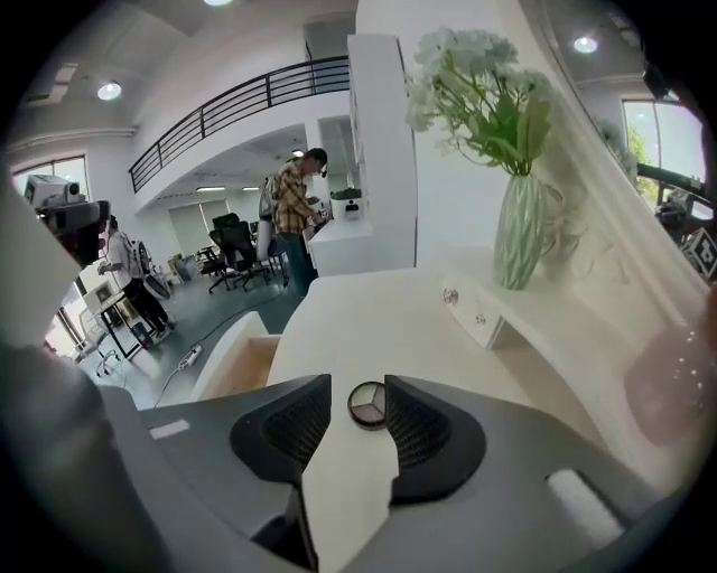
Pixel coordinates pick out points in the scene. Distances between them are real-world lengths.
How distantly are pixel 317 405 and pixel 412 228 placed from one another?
3.101 feet

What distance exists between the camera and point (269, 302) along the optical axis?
1895 mm

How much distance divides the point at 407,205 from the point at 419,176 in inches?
6.32

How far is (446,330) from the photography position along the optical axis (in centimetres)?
24.8

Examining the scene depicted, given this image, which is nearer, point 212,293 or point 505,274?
point 505,274

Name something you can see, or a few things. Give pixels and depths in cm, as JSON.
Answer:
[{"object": "compact", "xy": [365, 404], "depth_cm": 16.7}]

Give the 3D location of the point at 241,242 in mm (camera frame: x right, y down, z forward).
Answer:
(-1600, -648, 1951)

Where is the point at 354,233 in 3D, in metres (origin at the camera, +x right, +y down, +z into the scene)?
(-0.039, -0.341, 0.979)

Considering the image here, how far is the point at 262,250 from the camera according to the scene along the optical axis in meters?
1.513

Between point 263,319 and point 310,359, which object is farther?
point 263,319

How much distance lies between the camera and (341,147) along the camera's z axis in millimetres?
3202

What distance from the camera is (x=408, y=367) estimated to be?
206 mm

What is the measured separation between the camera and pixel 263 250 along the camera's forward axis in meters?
1.519

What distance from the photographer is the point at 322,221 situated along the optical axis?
159.1 centimetres

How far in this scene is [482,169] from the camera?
0.299 metres

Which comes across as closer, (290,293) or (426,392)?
(426,392)

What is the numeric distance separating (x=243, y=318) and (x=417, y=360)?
434mm

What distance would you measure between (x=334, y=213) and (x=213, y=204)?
5.801m
